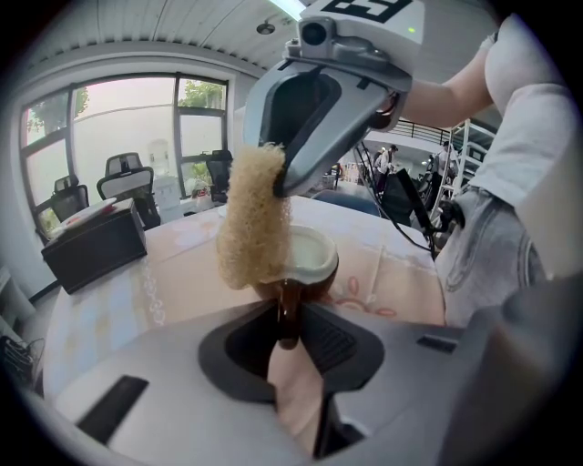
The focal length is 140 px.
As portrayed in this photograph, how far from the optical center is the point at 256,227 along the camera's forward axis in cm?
7.4

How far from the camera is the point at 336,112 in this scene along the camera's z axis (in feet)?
0.21

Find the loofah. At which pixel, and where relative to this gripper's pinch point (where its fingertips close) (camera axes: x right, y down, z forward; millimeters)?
(253, 218), offset (-27, -61, -39)

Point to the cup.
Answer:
(311, 258)

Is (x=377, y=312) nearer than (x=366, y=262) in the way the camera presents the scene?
Yes

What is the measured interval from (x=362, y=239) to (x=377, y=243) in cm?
3.6

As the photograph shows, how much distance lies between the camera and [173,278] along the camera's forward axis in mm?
164

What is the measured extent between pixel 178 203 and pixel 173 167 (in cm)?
75.3

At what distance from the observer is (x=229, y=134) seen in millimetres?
2080

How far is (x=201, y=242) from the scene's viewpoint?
0.813ft

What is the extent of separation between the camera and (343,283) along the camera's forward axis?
0.585 feet

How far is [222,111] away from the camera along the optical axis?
1.88 meters

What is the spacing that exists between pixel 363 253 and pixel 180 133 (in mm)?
2795

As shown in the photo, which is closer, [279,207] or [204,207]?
[279,207]

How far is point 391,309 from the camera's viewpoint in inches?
5.34

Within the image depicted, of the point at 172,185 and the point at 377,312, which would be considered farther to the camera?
the point at 172,185

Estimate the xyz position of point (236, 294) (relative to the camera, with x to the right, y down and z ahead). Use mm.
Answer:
(-65, 77, 156)

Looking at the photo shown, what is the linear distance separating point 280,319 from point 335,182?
3888 mm

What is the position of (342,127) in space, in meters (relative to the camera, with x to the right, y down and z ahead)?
(0.030, -0.059, 0.064)
